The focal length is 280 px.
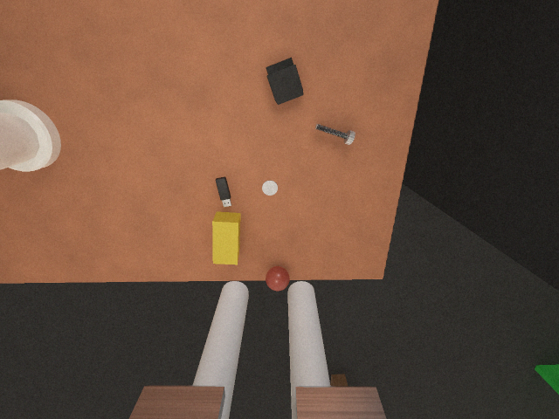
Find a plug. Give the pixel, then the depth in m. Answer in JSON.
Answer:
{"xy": [224, 191], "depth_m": 0.410}

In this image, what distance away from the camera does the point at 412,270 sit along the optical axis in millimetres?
1384

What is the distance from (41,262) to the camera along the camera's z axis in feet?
1.486

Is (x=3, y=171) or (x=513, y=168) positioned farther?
(x=513, y=168)

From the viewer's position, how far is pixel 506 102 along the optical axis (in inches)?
23.68

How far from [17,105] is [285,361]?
1642 millimetres

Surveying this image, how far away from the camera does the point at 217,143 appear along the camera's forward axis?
0.391 m

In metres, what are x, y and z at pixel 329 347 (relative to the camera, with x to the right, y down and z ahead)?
(0.282, 0.778, 1.569)

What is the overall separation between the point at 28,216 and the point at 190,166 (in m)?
0.262

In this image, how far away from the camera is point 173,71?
0.353m

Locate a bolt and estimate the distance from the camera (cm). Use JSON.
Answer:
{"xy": [334, 132], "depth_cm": 37.9}

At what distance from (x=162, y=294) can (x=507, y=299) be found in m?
1.794

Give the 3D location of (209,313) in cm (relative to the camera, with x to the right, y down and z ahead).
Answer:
(-36.2, 53.7, 143.7)

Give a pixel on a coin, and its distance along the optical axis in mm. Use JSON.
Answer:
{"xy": [270, 188], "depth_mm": 418}

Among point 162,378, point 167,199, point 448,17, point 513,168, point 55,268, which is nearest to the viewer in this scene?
point 167,199

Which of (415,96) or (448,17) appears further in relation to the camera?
(448,17)

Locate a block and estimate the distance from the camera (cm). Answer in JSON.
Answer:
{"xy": [226, 237], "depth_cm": 41.0}

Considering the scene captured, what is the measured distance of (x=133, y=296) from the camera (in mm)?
1373

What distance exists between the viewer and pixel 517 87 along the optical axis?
0.574 meters

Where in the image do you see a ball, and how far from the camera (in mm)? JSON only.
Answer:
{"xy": [277, 278], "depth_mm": 441}

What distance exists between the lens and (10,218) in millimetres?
421

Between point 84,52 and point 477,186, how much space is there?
81.1 centimetres
